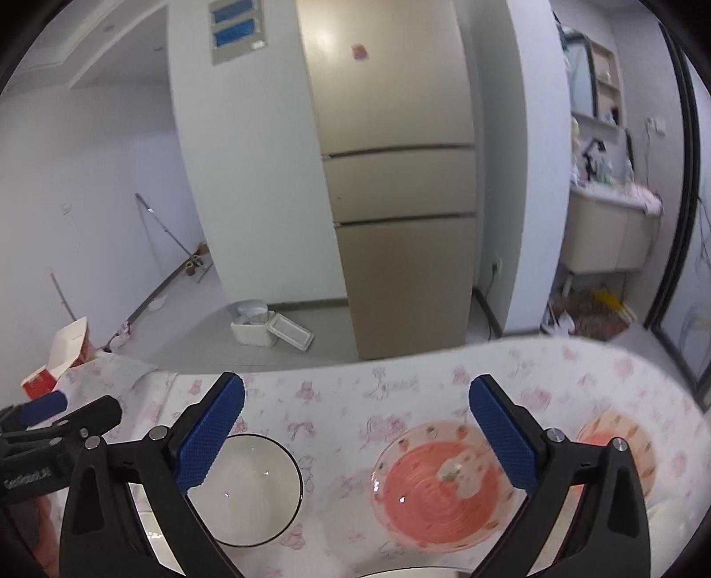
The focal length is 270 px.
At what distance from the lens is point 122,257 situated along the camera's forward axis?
6.102 feet

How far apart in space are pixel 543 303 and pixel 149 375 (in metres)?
1.58

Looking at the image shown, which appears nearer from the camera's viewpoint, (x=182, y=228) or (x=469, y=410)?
(x=469, y=410)

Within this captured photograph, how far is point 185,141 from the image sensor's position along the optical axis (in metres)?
1.19

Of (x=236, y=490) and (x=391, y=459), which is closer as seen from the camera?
(x=391, y=459)

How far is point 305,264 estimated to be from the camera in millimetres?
1639

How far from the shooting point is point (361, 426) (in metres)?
0.29

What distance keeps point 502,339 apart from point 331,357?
3.046ft

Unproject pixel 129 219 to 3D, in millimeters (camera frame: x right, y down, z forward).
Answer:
(-2212, -766, 1907)

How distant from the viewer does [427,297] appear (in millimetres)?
1096

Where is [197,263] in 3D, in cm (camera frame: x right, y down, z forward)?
(-180.7, -39.3, 274.4)

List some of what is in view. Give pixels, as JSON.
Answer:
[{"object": "washbasin cabinet", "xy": [609, 236]}, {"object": "pink strawberry bowl", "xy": [440, 485]}]

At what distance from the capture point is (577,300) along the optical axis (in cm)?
146.8

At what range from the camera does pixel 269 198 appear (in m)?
1.41

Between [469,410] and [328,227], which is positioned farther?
[328,227]

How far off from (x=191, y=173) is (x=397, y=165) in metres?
1.26

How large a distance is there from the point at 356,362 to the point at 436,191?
2.921 ft

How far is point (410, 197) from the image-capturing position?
0.88m
